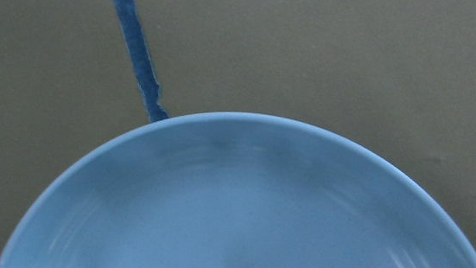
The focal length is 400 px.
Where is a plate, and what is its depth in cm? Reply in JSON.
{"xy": [232, 226], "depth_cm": 16.8}
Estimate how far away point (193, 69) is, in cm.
18.1
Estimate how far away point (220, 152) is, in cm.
16.5
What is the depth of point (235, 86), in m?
0.177
